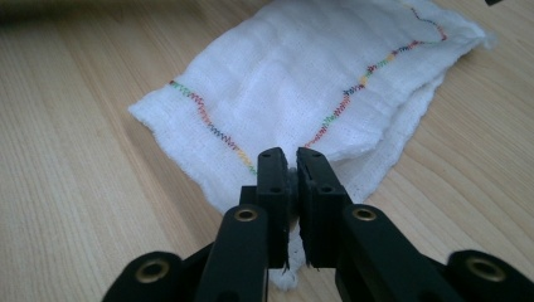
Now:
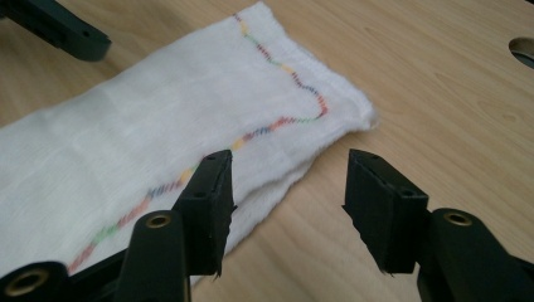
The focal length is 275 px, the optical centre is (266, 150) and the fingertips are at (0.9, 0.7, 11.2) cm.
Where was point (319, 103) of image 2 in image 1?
[439, 31]
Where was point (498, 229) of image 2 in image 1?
out of view
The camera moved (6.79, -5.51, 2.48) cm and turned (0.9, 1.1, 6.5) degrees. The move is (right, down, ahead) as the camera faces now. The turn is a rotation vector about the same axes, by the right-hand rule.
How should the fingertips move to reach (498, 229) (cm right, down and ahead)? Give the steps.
Match in image 1: out of view, so can't triangulate
Depth by eye: about 16.1 cm
Right of the camera = (x - centre x) * depth / focal length = (498 - 266) * 16.1 / 275 = 13.6 cm
Down from the camera = (y - centre y) * depth / focal length = (229 - 150) * 16.1 / 275 = 4.6 cm
From the fingertips = (right, down, depth) - fingertips = (13.6, 4.6, 16.1) - (0.9, 0.7, 11.2) = (12.7, 3.9, 4.9) cm
Between the fingers? no
